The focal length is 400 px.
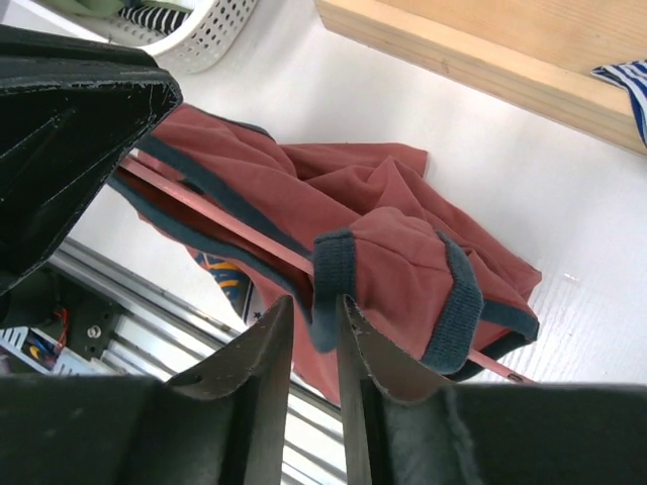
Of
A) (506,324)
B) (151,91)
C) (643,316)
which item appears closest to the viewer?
(151,91)

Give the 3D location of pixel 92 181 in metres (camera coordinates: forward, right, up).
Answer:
(0.130, -0.076, 0.021)

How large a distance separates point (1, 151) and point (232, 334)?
32.0cm

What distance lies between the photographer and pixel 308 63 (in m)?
0.40

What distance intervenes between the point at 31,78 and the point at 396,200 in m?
0.24

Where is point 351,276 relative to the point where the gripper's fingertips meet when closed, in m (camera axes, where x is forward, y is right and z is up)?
(0.001, 0.014, 0.009)

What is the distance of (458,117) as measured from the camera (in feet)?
1.17

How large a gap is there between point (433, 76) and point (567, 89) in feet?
0.38

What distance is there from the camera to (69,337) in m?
0.44

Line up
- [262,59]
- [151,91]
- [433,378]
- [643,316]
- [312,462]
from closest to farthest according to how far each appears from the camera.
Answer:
1. [433,378]
2. [151,91]
3. [643,316]
4. [312,462]
5. [262,59]

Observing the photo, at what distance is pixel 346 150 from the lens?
37.3cm

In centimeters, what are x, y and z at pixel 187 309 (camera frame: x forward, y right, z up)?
(41.6, -14.3, -6.7)

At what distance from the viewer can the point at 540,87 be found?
0.30 metres

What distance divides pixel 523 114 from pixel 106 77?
13.21 inches

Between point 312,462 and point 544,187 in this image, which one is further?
point 312,462

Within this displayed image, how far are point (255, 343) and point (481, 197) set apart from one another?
0.30 metres

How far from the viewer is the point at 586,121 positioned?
1.018ft

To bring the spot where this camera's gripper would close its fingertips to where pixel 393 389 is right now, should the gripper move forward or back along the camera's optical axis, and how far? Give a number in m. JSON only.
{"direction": "back", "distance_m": 0.082}

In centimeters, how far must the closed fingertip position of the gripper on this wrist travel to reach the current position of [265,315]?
3.5

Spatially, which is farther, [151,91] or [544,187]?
[544,187]

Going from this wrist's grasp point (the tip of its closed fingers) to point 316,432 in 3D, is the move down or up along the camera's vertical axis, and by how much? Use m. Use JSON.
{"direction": "down", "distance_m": 0.157}

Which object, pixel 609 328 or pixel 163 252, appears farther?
pixel 163 252

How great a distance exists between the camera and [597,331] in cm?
32.0

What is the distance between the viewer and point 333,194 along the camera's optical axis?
0.34m

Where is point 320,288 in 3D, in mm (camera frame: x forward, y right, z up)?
(151, -1, -16)

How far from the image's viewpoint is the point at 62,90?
10.6cm

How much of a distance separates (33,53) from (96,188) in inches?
1.63
